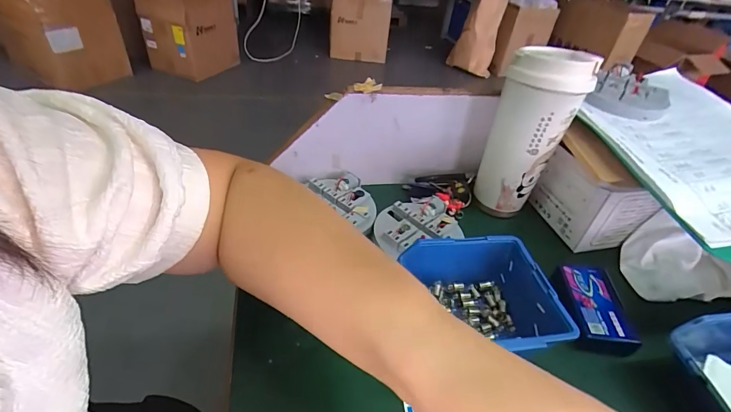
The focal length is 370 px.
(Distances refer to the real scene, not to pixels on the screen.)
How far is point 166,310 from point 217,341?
0.194 metres

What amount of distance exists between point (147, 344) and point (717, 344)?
138.8cm

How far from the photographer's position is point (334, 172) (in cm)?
48.8

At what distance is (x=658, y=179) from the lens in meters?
0.348

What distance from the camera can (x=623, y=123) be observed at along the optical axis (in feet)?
1.388

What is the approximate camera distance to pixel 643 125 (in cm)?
42.5

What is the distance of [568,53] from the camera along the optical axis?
1.321 feet

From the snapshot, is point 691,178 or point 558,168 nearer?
point 691,178

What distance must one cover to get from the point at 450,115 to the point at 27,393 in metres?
0.441

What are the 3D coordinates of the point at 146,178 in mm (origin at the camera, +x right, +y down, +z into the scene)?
(-135, -17, 230)

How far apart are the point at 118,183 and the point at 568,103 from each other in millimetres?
396

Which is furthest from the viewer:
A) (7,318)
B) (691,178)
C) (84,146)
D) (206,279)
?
(206,279)

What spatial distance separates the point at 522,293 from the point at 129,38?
248.9 centimetres

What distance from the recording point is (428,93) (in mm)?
443

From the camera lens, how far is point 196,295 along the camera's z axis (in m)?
1.224

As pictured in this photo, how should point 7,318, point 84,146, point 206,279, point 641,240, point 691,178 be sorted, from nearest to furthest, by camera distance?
point 7,318 < point 84,146 < point 691,178 < point 641,240 < point 206,279

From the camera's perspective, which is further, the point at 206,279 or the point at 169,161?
the point at 206,279

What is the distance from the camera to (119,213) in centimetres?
20.5

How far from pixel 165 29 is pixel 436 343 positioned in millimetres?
2434

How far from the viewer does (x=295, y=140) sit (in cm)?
44.2

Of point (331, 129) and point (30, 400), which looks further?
point (331, 129)

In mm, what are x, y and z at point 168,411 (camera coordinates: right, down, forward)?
(-237, 246, 447)

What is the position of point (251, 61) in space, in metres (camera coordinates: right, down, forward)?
(-0.779, -0.983, 2.535)
